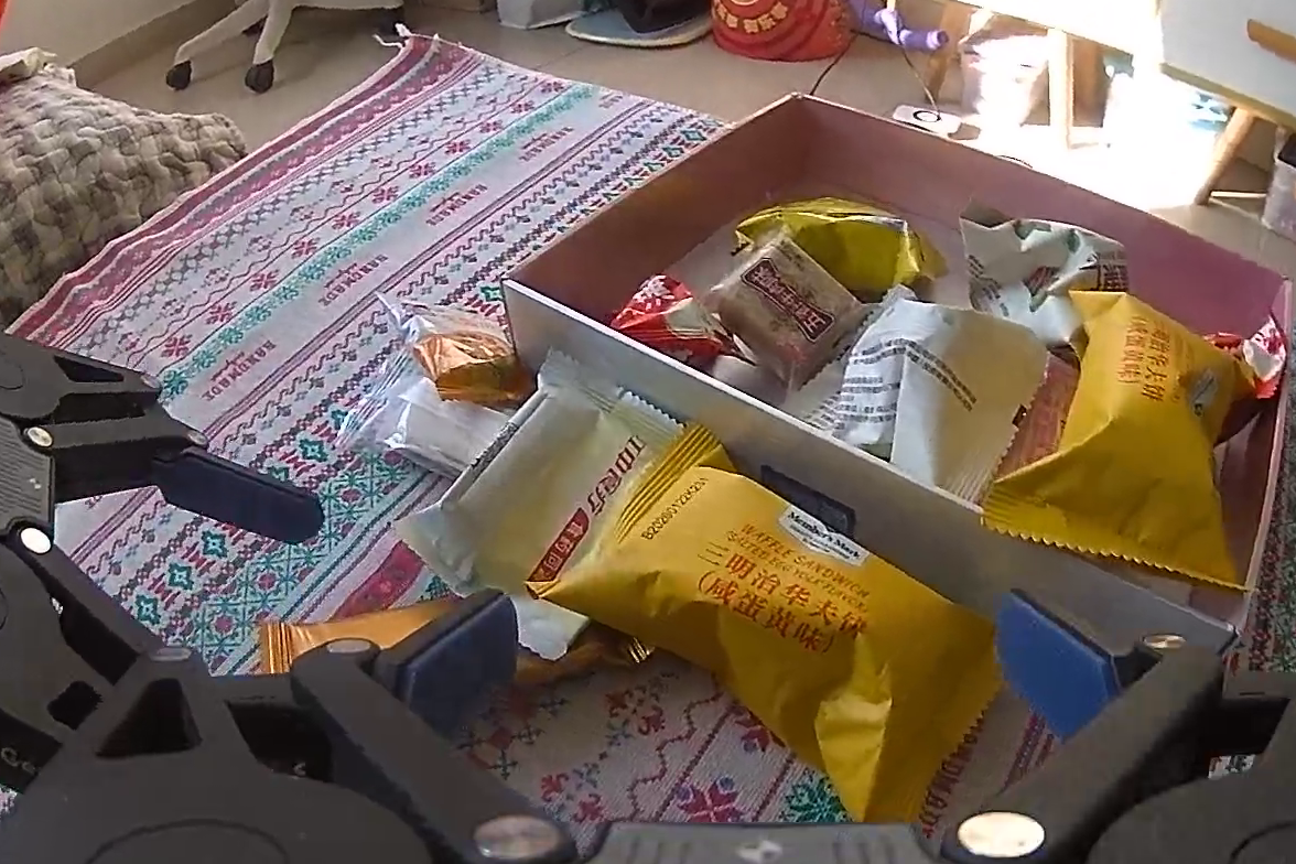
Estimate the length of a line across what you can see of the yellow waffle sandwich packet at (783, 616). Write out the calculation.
True size ~ 4.8 cm
Edges: (731, 691), (840, 535)
Size in pixels = sqrt((840 - 731)**2 + (691 - 535)**2) = 190 px
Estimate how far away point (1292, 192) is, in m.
0.968
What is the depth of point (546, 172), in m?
0.415
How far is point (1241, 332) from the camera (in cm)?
31.9
